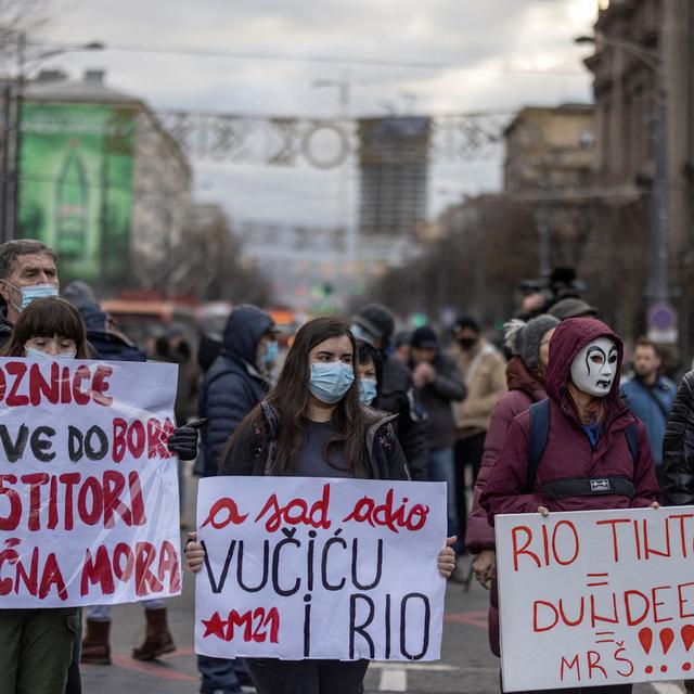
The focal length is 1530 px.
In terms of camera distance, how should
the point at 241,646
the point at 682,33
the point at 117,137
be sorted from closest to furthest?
the point at 241,646 → the point at 117,137 → the point at 682,33

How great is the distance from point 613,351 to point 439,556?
3.00 feet

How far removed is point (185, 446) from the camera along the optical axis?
5312 millimetres

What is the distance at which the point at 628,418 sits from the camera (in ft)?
17.1

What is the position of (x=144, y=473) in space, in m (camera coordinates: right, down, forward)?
(-0.71, 0.44, 5.34)

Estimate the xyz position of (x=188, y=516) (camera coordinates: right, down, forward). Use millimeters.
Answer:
(-1515, 1618, 14578)

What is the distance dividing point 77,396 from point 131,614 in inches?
190

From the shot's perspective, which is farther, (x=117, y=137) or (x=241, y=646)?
(x=117, y=137)

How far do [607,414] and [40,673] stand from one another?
208 cm

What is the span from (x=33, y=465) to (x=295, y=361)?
0.96 meters

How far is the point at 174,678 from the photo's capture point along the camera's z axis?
7754 mm

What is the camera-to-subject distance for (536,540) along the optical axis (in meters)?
5.07

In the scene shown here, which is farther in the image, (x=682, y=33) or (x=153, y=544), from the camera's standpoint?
(x=682, y=33)

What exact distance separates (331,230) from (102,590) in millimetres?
72194

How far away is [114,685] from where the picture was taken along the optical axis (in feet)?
24.6

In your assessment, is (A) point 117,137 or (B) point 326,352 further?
(A) point 117,137

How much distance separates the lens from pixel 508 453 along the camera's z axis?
5234 mm

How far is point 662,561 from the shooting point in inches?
205

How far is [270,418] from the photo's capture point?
5.04 metres

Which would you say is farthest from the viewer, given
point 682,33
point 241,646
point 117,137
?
point 682,33

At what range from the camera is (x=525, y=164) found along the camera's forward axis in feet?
232

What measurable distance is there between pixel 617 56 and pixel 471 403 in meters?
50.2

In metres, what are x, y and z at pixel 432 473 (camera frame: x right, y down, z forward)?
(0.64, 0.95, 11.52)
